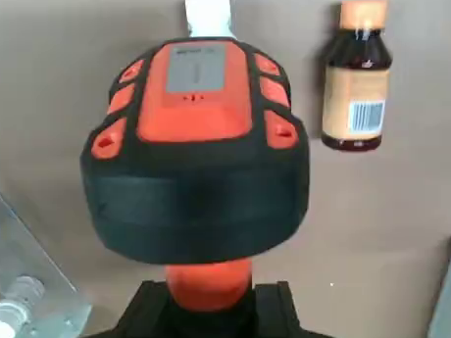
How long is the brown bottle in actual size? Answer in a sentence. A ruler laid along the brown bottle would read about 9.6 centimetres.
Can you tell whether the brown bottle is broader than 5.3 centimetres? No
For this image, determine the depth of the brown bottle. Answer in a sentence. The distance from the camera to the brown bottle is 24.5 centimetres.
